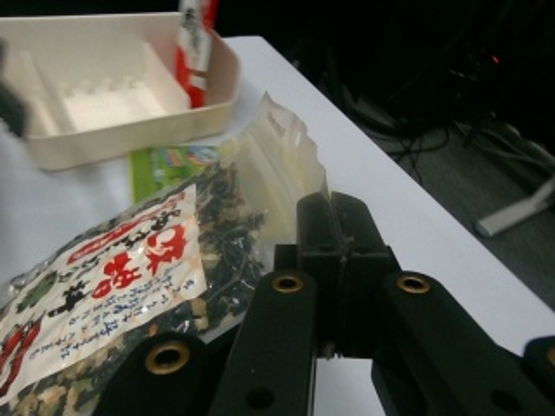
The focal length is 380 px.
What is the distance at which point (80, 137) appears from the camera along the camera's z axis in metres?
0.359

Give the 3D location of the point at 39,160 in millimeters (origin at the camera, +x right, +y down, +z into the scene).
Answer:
(-226, -45, 364)

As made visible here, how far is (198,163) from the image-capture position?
399 mm

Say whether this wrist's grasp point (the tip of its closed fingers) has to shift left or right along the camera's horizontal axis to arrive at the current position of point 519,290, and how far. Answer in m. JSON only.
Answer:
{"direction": "right", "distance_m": 0.251}

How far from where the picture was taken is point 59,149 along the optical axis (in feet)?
1.182

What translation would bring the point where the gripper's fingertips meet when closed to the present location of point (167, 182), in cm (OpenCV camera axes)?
(-12.0, -3.1, 26.0)

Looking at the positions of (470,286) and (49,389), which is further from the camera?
(470,286)

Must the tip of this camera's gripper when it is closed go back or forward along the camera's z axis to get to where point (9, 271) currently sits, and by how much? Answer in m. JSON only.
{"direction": "forward", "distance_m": 0.194}

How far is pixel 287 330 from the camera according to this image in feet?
0.190

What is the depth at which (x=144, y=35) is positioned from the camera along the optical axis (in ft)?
1.511

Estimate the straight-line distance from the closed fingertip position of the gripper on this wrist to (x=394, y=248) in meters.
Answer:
0.315

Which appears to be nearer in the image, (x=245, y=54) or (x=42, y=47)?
(x=42, y=47)

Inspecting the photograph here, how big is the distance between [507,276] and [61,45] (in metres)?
0.555

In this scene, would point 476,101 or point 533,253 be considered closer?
point 533,253

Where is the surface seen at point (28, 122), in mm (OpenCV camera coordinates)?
(-158, -54, 243)

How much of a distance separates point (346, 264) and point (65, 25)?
45.8 cm

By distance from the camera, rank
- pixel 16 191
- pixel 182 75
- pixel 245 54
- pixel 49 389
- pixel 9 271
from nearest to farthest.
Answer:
pixel 49 389, pixel 9 271, pixel 16 191, pixel 182 75, pixel 245 54

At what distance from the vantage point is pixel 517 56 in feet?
5.610

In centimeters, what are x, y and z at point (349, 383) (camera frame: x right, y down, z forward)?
(5.7, 14.0, 29.7)

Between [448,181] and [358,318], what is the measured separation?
5.439ft

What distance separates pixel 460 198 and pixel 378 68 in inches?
24.90

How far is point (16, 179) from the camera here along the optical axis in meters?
0.366

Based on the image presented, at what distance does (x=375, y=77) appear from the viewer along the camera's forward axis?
157.5 centimetres

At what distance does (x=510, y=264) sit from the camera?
4.381 feet

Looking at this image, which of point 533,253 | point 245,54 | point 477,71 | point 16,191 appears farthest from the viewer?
point 477,71

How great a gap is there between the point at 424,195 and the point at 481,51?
1.655m

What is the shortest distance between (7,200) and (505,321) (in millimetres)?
489
